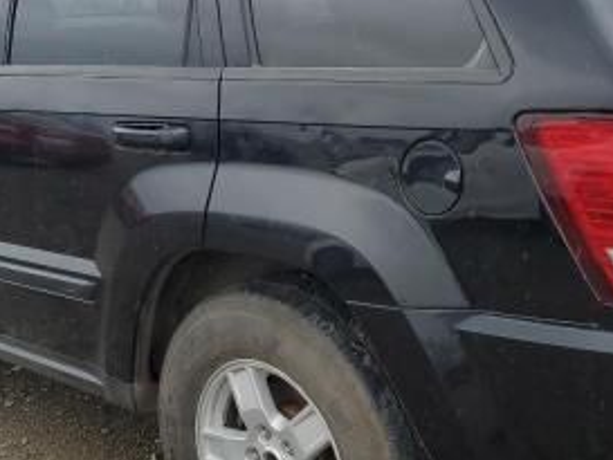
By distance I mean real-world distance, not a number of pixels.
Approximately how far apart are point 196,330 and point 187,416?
0.80 feet

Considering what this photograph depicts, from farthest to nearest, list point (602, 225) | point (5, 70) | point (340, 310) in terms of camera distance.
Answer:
point (5, 70) → point (340, 310) → point (602, 225)

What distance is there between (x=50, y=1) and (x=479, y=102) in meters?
1.57

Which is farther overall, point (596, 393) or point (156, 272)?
point (156, 272)

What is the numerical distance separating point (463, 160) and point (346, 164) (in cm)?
28

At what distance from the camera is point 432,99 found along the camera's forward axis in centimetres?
213

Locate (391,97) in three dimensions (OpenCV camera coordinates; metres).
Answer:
(0.17, -0.27, 2.20)

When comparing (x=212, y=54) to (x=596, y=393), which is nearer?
(x=596, y=393)

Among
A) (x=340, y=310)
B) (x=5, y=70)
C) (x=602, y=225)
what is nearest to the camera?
(x=602, y=225)

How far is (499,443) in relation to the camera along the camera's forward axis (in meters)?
2.15

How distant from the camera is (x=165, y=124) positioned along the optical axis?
264 cm

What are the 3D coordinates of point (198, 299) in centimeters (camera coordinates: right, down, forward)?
(-28, 18, 281)

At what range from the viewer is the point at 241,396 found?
2.60 meters

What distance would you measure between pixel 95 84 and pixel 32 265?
595mm

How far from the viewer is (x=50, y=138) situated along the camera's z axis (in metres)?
2.94

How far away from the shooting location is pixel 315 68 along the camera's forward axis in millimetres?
2394

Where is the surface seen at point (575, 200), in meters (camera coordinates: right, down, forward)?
(0.50, -0.05, 1.98)

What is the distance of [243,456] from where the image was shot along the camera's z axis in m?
2.65

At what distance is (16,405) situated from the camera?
400 centimetres

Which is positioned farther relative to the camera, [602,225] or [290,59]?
[290,59]

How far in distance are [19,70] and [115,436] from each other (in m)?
1.30

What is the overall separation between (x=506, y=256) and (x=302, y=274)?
594mm

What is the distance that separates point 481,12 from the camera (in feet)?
6.92
